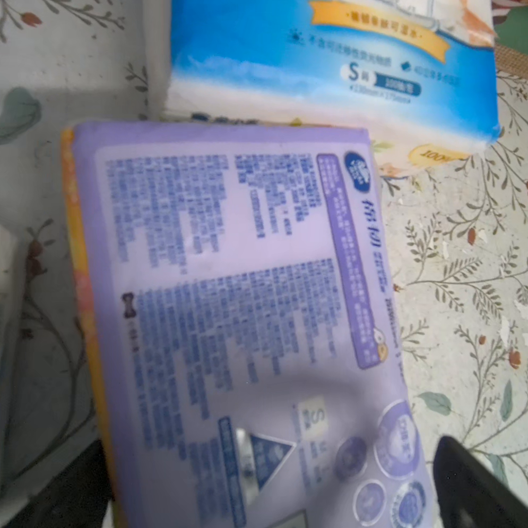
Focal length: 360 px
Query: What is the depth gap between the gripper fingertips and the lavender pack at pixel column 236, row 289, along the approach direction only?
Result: 19 mm
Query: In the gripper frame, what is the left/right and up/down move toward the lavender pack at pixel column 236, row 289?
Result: left 9 mm, then up 37 mm
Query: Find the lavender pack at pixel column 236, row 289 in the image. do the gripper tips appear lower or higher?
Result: lower
